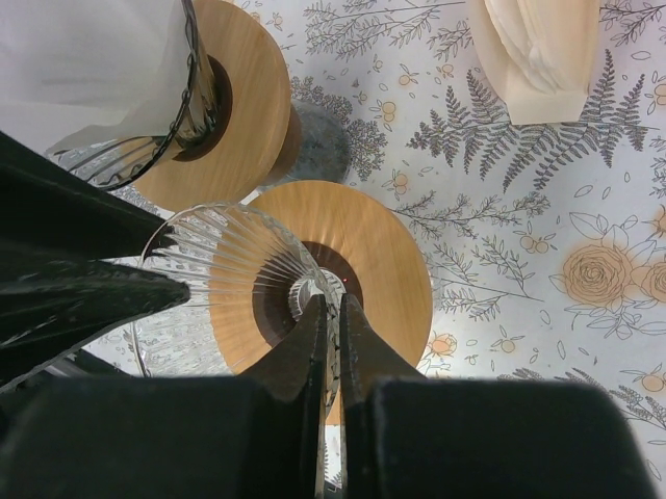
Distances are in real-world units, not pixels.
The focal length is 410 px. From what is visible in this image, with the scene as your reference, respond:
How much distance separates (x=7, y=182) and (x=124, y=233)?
0.139 feet

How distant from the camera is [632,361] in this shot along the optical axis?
268mm

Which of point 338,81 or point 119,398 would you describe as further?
point 338,81

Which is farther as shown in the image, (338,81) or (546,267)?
(338,81)

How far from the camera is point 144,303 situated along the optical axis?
152 mm

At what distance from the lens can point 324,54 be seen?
35.1cm

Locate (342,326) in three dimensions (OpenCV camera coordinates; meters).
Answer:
(0.002, 0.020, 0.112)

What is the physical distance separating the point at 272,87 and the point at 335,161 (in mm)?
142

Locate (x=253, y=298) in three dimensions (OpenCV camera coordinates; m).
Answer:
(-0.042, 0.023, 0.205)

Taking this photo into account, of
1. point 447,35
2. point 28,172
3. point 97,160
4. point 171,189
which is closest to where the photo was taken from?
point 28,172

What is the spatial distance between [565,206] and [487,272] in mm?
70

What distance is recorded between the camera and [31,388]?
0.476m

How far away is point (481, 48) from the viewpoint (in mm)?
298

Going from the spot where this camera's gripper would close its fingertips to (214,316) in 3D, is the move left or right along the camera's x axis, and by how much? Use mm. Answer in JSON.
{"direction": "left", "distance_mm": 59}

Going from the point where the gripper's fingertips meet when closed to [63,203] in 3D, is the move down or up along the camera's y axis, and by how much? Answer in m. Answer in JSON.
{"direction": "up", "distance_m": 0.036}

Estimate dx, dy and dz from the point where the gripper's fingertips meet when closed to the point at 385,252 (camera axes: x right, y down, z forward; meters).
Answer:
(0.023, -0.020, 0.034)

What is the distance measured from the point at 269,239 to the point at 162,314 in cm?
5.9

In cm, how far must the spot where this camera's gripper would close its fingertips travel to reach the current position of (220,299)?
7.6

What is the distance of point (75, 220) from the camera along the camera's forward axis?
0.142 metres

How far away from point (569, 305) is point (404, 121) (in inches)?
7.24

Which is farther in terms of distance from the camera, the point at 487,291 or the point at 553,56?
the point at 487,291

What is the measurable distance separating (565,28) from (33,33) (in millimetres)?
271

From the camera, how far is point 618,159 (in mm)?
269

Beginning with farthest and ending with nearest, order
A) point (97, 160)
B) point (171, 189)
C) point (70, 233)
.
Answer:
point (171, 189), point (97, 160), point (70, 233)

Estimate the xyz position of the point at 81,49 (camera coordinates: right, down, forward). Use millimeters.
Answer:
(-124, -99, 195)

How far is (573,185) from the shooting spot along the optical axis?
27.9 cm

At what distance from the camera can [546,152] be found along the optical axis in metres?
0.286
